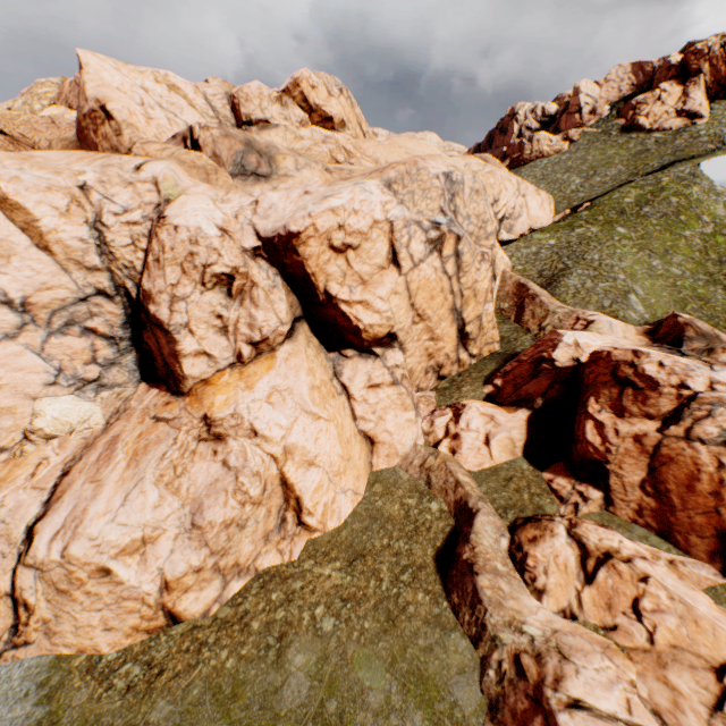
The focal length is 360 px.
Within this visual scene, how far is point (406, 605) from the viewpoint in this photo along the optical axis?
15.3 metres

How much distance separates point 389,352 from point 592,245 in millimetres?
29525

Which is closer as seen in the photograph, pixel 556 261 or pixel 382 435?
pixel 382 435

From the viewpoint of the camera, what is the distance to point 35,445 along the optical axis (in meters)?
20.3

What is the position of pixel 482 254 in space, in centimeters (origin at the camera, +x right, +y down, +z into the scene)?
(887, -803, 2689)

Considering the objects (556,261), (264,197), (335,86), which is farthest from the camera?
(335,86)

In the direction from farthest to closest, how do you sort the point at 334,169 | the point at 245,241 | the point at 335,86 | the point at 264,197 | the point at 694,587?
1. the point at 335,86
2. the point at 334,169
3. the point at 264,197
4. the point at 245,241
5. the point at 694,587

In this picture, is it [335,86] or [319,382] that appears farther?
[335,86]

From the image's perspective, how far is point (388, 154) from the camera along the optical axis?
127ft

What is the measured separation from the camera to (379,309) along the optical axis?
73.0ft

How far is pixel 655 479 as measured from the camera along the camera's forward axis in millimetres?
17156

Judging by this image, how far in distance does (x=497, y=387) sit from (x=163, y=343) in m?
22.4

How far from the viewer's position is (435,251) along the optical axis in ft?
78.5

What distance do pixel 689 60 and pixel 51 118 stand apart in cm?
11860

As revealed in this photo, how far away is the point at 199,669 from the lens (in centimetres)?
1393

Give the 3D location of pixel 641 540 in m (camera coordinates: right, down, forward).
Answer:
(12.84, 8.18, 16.73)

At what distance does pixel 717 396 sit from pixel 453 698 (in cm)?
1723

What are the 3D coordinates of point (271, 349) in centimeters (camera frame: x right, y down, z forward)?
(-532, -76, 2114)

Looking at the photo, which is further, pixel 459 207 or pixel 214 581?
pixel 459 207

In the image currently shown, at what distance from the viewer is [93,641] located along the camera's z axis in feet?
49.0

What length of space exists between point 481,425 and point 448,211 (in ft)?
48.1

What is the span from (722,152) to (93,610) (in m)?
83.6

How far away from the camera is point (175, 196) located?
2372 cm
